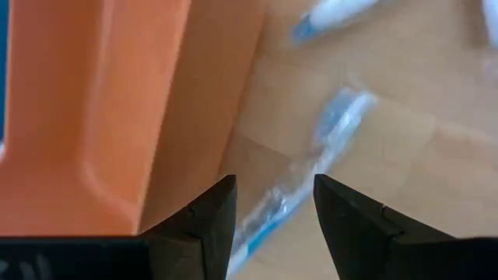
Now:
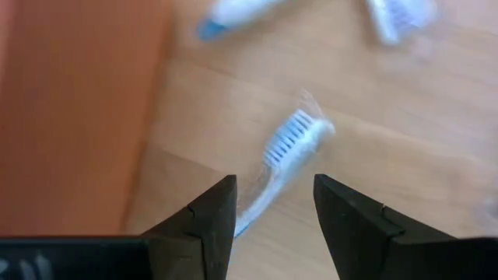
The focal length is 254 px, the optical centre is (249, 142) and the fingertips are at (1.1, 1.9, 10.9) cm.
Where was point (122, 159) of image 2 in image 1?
[212, 144]
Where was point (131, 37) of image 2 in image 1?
[233, 41]
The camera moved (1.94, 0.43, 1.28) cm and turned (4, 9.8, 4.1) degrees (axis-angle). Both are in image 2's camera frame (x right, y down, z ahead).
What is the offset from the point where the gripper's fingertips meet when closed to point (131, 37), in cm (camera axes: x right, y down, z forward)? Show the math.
Match in image 1: (233, 41)
Lens distortion: small
Corrected for the turn = (233, 41) rotated by (-4, -9.8, -4.1) degrees = (183, 61)
Parallax in x = 183 - 131 = 52 px
Pixels from centre = 183 - 249 = -66 px
Depth = (focal length * move right - pixels from centre * move ahead) / parallax = (254 * 1.94 - (-66) * 1.28) / 52 = (492.76 - (-84.48)) / 52 = 577.24 / 52 = 11.1 cm
Right of the camera = (x - centre x) * depth / focal length = (131 - 249) * 11.1 / 254 = -5.2 cm
Down from the camera = (y - centre y) * depth / focal length = (37 - 142) * 11.1 / 254 = -4.6 cm
From the fingertips = (right, down, depth) - fingertips = (-5.2, -4.6, 11.1) - (1.1, 1.9, 10.9) = (-6.3, -6.5, 0.2) cm
Between the fingers? no
